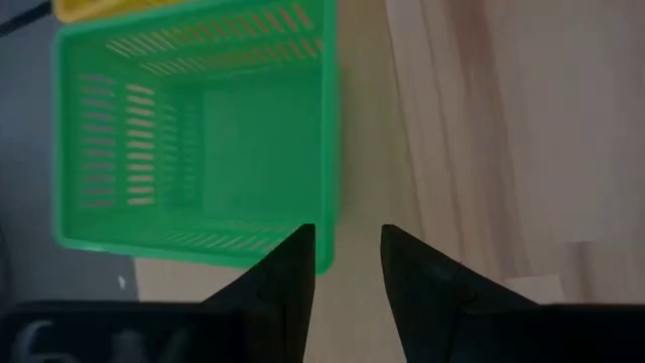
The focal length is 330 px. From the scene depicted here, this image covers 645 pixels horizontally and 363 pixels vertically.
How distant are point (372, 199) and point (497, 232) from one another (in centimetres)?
11.2

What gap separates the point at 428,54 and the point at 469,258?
186 mm

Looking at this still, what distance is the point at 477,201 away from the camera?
285mm

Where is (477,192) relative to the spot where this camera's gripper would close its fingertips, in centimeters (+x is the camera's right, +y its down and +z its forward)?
(12.3, -1.2, 17.5)

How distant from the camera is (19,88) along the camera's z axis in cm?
163.3

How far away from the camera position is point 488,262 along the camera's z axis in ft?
0.928

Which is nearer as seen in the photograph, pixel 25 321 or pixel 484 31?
pixel 25 321

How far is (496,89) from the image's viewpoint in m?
0.278

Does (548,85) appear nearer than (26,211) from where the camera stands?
Yes

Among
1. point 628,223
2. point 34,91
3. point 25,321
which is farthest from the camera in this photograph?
point 34,91

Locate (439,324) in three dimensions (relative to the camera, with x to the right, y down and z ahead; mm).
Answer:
(24, 29, 68)

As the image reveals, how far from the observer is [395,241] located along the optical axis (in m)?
0.092

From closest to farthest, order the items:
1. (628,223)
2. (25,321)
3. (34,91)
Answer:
1. (25,321)
2. (628,223)
3. (34,91)

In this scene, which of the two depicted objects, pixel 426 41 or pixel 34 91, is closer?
pixel 426 41

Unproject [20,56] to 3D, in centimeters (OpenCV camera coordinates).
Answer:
(-152.7, -64.0, 162.5)

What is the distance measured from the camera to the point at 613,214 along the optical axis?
0.834 ft

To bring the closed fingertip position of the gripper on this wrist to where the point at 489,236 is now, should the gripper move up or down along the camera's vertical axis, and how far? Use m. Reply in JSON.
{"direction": "down", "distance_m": 0.026}

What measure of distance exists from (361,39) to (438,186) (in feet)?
0.518

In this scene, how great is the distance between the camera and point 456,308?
0.061 m

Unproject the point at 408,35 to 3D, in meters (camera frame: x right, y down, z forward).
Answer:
(0.078, -0.138, 0.301)

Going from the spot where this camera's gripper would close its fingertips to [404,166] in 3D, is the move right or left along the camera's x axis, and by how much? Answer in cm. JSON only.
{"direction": "right", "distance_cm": 6.4}

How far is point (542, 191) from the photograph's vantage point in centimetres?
26.9

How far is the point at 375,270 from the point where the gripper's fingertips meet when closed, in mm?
218

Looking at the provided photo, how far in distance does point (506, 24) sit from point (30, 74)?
6.997 ft

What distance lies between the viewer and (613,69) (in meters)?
0.253

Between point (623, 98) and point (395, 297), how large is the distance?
28.2 centimetres

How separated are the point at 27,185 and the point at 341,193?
199.1 centimetres
